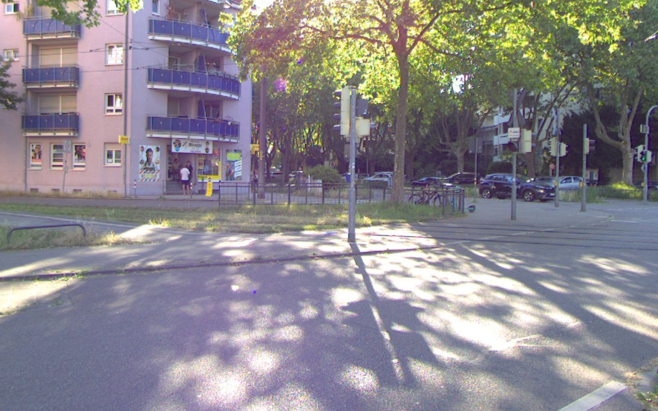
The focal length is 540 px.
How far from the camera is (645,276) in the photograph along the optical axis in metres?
8.94

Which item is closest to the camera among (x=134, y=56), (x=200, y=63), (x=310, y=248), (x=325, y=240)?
(x=310, y=248)

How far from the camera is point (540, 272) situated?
29.7 feet

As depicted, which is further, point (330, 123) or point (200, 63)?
point (200, 63)

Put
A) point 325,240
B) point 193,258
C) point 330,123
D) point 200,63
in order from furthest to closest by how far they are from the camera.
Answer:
point 200,63 > point 330,123 > point 325,240 > point 193,258

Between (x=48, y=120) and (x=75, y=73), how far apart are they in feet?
10.2

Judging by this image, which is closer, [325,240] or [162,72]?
[325,240]

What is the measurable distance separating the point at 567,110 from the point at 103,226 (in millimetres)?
57695

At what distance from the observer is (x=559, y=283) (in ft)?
26.9

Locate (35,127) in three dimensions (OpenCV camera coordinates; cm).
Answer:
(-1715, -435, 2969)

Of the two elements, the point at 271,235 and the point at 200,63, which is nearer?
the point at 271,235

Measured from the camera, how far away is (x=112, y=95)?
1163 inches

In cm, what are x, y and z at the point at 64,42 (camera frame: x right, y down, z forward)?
(-1581, -933, 3027)

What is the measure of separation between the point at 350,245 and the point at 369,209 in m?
8.84

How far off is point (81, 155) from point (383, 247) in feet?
81.1

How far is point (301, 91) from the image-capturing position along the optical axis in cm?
4144

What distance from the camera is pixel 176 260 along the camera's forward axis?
29.0ft

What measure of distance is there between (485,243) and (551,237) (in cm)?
223

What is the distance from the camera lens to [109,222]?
13.5 meters

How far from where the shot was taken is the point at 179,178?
31.5 meters

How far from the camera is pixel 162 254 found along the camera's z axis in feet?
30.8

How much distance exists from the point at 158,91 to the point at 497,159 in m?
47.9

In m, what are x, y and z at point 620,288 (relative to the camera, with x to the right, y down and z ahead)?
(4.01, 1.09, 8.05)
